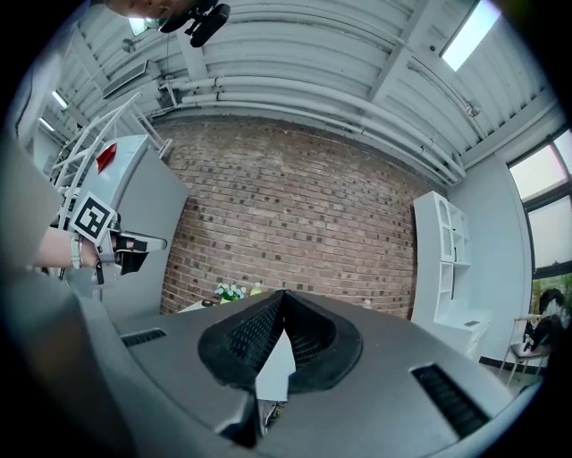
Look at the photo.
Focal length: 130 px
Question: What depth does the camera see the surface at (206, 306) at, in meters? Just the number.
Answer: 0.692

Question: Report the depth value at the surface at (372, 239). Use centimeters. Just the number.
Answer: 103.0

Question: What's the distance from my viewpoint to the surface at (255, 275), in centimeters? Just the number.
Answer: 87.6

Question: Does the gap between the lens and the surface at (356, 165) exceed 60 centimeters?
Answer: Yes.

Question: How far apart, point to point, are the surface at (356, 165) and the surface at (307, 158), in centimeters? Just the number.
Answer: 50.7

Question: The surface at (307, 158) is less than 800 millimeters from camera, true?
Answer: No.

